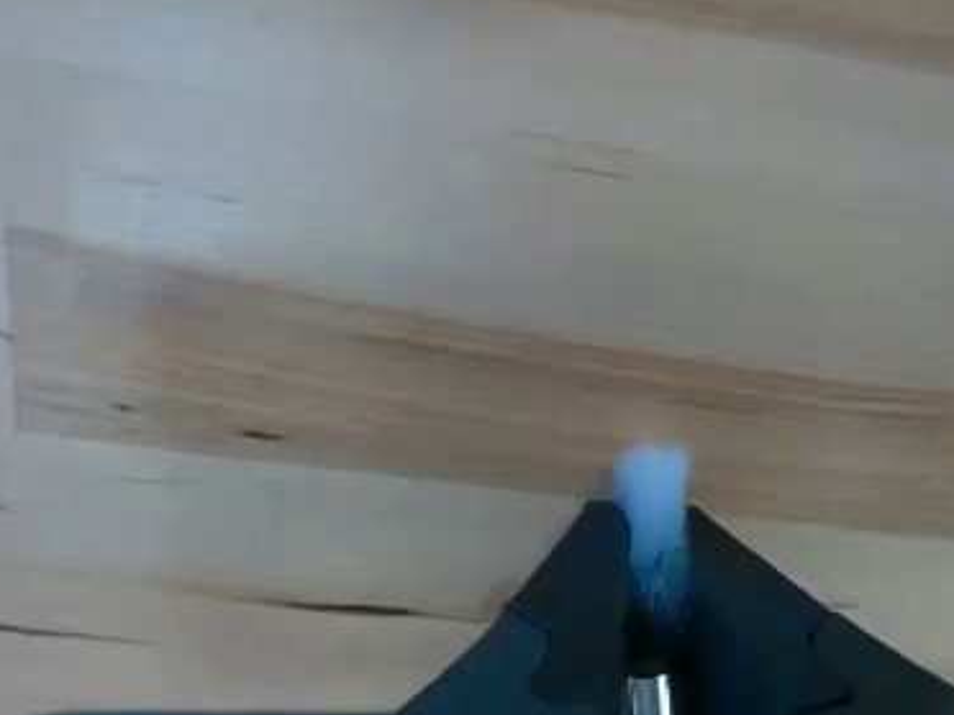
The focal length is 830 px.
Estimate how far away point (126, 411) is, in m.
0.09
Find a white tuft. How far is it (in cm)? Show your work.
Position in the image: (655, 465)
Edge pixels: (647, 615), (653, 446)
Size in the image = sqrt((653 - 647)^2 + (615 - 446)^2) = 169 px
Real size ≈ 2.0 cm
Distance = focal length * real size / size in the image = 830 * 2.0 / 169 = 9.8 cm
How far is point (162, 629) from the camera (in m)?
0.10
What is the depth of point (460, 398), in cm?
9.5
